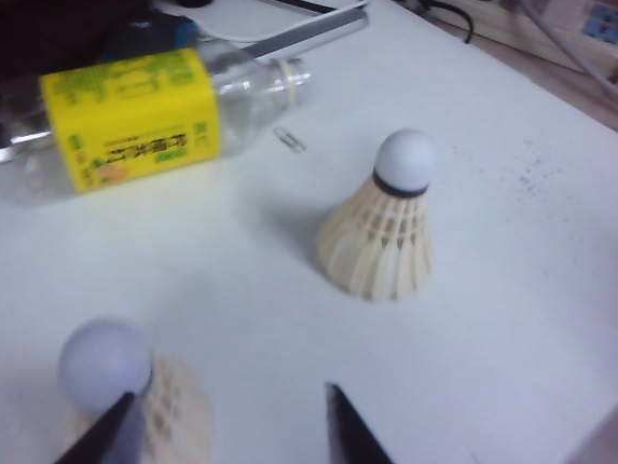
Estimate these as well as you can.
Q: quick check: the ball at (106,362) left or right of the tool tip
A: Left.
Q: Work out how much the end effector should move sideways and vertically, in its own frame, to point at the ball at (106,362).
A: Left: 1.6 in; down: 1.1 in.
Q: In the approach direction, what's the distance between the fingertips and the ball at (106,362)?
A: 1.5 in.
